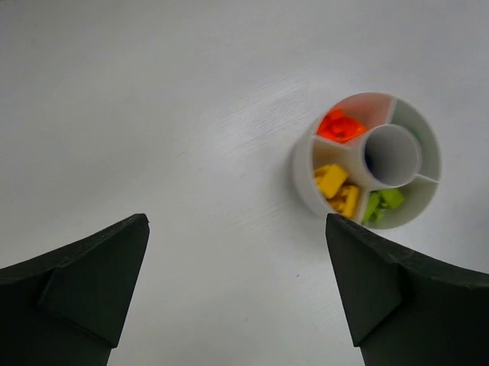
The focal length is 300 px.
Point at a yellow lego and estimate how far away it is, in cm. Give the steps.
Pixel: (335, 175)
Endpoints: (318, 188), (340, 167)
Span in pixels = sqrt((340 - 318)^2 + (188 - 167)^2) = 30 px
True span: about 3.2 cm
Depth = focal length * true span / span in pixels = 300 * 3.2 / 30 = 32.0 cm
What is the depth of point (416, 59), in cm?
43.1
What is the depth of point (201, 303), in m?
0.37
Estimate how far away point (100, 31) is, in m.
0.39
